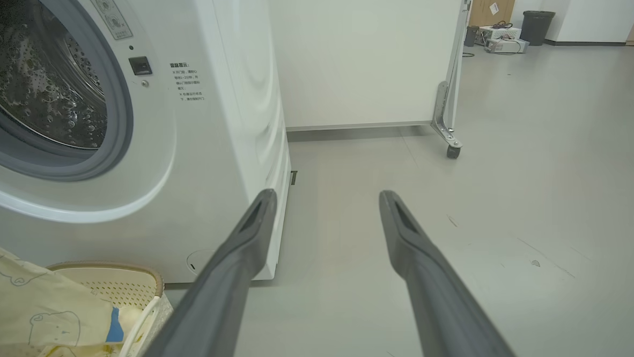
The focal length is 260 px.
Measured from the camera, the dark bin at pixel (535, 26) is 2.316m away.
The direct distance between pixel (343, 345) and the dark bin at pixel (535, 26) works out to 3.172m.
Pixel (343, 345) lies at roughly 0.469m from the camera.
